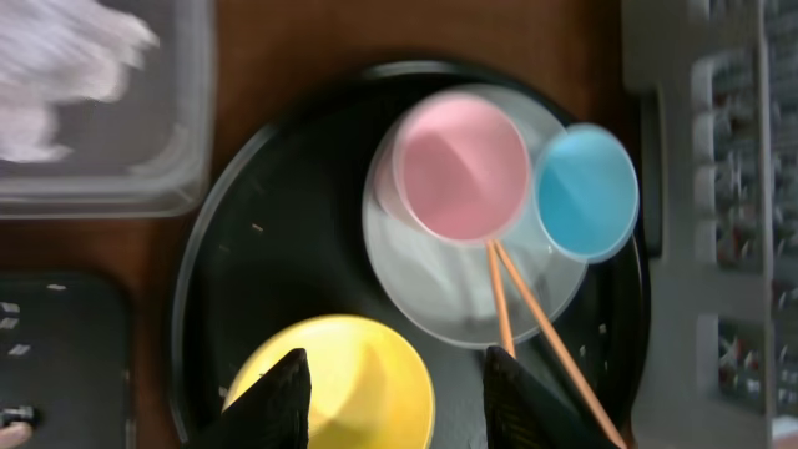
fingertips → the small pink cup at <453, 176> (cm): 16.6
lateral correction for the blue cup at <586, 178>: right
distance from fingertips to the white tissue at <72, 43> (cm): 22.8
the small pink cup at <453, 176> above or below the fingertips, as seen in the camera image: above
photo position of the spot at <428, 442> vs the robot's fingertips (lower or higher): lower
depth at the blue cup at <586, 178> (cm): 25.5
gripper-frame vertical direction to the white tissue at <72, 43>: up
